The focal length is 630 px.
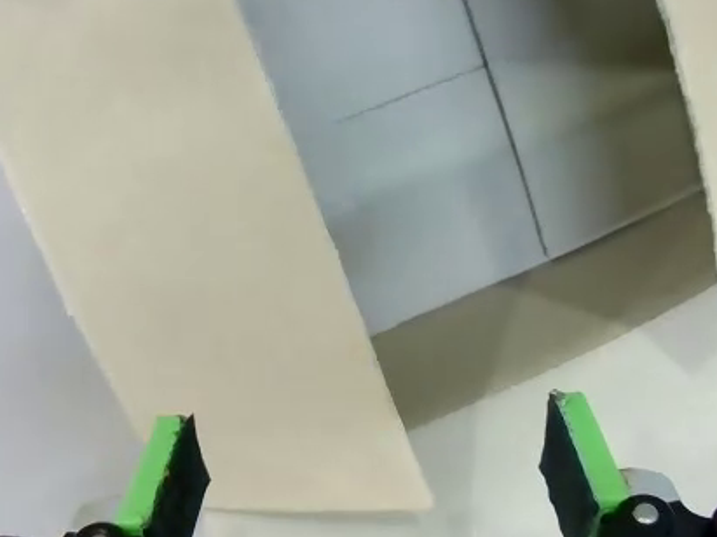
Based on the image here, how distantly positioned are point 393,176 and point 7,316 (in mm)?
241

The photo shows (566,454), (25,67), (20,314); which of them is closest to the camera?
(566,454)

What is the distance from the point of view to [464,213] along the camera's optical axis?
0.40 meters

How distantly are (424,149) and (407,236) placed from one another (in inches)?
2.15

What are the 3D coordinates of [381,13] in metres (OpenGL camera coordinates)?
(0.015, 0.148, -0.348)

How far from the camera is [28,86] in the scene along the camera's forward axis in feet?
0.74

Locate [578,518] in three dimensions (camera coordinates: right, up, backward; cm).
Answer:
(4.4, -5.0, -11.5)

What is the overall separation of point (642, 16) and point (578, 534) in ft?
1.25

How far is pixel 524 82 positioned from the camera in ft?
1.24

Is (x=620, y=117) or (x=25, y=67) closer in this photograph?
(x=25, y=67)

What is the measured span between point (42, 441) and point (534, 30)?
0.40 m

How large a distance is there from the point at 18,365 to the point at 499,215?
31.2cm

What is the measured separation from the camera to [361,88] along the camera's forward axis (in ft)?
1.17

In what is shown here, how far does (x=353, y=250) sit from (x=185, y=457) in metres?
0.26

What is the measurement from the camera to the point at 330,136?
357 millimetres

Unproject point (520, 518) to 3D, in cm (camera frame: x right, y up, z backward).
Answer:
(7.3, -11.0, -26.0)

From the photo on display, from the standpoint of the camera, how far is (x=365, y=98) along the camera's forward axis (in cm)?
35.9

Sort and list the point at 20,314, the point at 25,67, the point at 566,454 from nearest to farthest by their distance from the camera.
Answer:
the point at 566,454, the point at 25,67, the point at 20,314

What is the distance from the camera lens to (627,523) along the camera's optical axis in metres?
0.10

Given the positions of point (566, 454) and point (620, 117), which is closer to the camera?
point (566, 454)

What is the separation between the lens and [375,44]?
352 millimetres

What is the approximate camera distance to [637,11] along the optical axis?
38.0cm

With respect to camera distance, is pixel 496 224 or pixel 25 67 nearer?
pixel 25 67
